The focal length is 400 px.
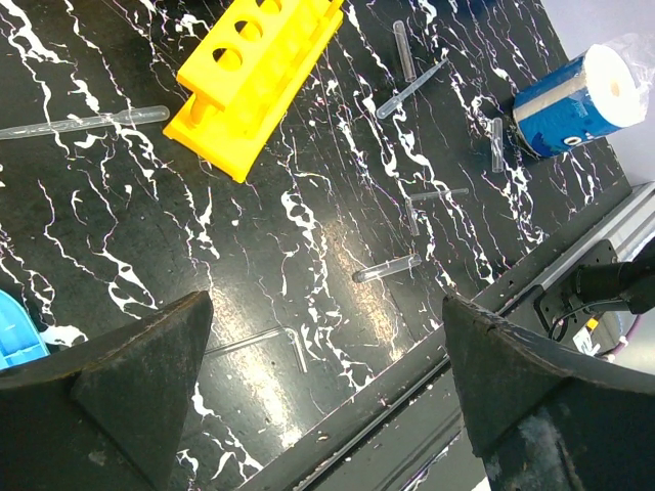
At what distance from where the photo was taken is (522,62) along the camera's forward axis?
1.933 ft

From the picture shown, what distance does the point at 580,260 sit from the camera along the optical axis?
556 millimetres

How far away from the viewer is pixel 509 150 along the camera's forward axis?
1.774 ft

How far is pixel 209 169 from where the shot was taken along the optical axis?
14.05 inches

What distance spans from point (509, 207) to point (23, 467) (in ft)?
1.796

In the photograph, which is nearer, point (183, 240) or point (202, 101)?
point (202, 101)

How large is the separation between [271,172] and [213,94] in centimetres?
11.6

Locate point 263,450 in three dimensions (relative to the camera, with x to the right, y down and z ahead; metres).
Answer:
(-0.055, 0.170, 0.335)

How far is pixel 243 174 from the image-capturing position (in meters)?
0.359

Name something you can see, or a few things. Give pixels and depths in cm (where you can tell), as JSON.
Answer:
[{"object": "clear pipette", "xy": [82, 124]}, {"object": "bent rod", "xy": [253, 339], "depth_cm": 34.8}]

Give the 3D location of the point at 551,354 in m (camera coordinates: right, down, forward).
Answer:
(0.049, 0.023, 0.087)

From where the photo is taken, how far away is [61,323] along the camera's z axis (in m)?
0.289

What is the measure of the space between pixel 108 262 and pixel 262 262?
4.87 inches

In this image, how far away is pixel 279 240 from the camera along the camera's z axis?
0.374 meters

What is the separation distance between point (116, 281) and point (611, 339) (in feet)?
2.074

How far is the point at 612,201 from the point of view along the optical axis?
0.646 metres

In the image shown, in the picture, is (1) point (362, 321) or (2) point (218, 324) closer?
(2) point (218, 324)

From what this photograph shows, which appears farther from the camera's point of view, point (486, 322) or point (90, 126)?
point (90, 126)
